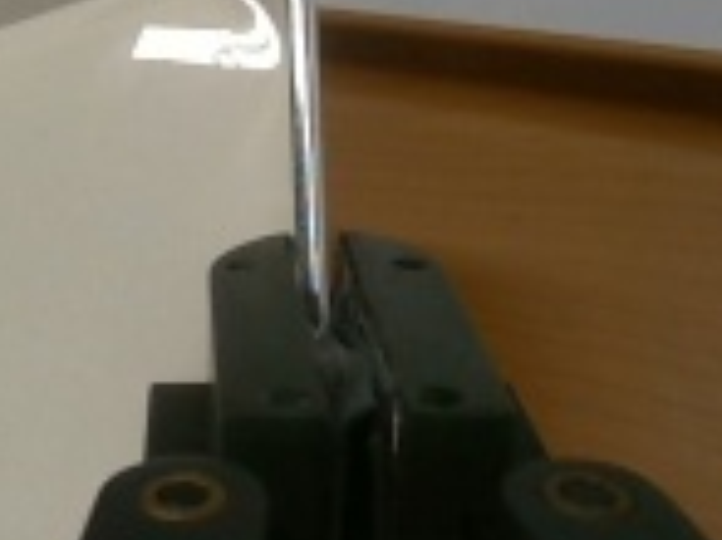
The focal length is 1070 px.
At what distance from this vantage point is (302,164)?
114mm

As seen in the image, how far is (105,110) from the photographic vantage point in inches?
6.91

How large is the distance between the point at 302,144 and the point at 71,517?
0.071m

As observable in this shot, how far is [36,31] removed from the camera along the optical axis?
0.615ft

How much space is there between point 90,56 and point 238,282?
0.087 m

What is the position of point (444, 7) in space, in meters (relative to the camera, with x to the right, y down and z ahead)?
(0.014, -0.046, 0.188)

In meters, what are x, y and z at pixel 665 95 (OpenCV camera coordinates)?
(0.042, -0.025, 0.157)

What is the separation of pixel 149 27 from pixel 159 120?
0.019 meters

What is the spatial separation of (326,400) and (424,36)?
100mm

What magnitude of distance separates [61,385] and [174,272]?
25 mm

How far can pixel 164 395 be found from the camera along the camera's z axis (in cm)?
9.5

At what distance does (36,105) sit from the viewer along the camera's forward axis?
0.182m

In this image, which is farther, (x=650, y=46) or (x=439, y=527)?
(x=650, y=46)

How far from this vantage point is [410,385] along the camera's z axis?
0.084 meters

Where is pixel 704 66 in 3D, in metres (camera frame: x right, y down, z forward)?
(0.046, -0.028, 0.151)

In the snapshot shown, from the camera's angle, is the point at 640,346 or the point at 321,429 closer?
the point at 321,429

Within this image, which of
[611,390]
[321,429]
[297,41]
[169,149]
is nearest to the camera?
[321,429]

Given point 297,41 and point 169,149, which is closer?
point 297,41

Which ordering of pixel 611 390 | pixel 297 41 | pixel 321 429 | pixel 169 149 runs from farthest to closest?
1. pixel 169 149
2. pixel 611 390
3. pixel 297 41
4. pixel 321 429

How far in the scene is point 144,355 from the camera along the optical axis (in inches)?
6.21

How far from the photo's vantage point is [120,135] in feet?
0.567

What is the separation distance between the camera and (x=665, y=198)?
6.11 inches

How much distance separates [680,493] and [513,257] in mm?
40
